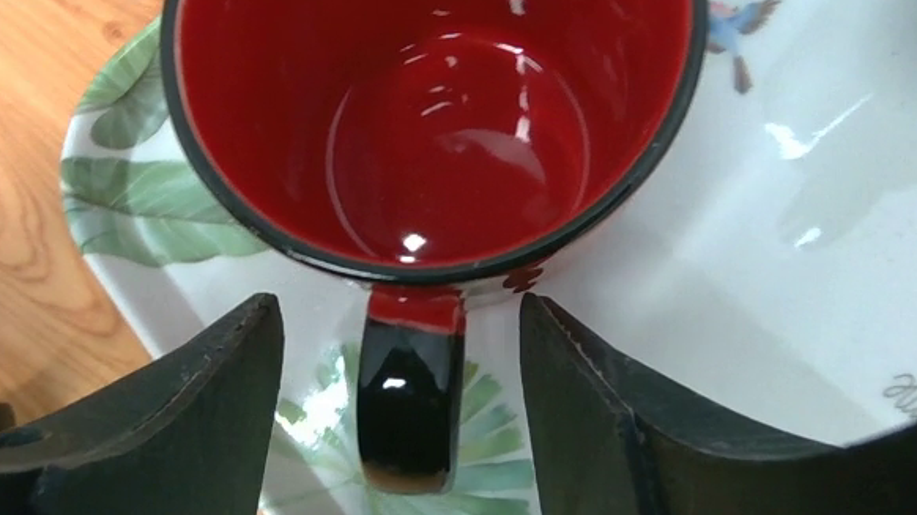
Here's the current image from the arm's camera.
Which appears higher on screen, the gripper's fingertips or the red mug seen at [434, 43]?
the red mug seen at [434, 43]
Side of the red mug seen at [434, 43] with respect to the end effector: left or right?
right
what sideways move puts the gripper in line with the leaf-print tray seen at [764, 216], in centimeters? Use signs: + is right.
+10.1
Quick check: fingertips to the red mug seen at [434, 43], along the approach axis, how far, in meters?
0.062
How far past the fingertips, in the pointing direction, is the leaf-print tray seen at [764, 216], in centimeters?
3.4
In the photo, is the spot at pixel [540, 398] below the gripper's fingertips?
yes
